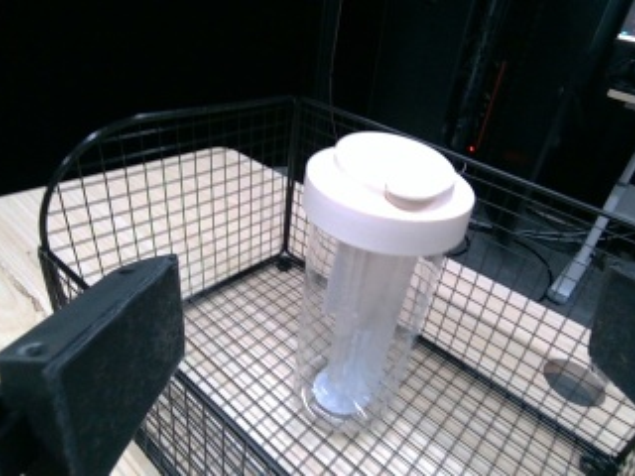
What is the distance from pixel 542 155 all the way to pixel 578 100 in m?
0.21

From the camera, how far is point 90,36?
99.3 cm

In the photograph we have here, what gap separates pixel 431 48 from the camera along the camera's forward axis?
1427mm

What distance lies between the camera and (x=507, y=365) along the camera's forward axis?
34.6 centimetres

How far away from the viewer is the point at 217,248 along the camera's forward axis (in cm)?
44.5

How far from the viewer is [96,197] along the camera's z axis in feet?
1.65

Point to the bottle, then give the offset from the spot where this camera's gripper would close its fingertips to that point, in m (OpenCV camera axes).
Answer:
[374,288], offset (0.012, 0.018, 0.097)

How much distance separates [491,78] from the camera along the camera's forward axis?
5.651ft

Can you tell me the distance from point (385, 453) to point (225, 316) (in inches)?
6.51

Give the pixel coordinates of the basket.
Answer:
[169, 199]

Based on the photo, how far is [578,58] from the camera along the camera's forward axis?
1.26m

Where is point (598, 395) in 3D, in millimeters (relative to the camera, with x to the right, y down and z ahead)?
(223, 126, 328)

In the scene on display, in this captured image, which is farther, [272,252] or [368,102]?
[368,102]

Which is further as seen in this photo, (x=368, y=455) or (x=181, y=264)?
(x=181, y=264)

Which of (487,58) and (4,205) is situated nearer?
(4,205)

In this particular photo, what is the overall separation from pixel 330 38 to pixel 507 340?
132.7cm

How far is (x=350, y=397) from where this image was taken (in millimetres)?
256

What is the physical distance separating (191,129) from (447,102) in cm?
85.5

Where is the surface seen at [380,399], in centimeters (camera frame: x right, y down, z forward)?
(3.8, 9.9, 26.1)
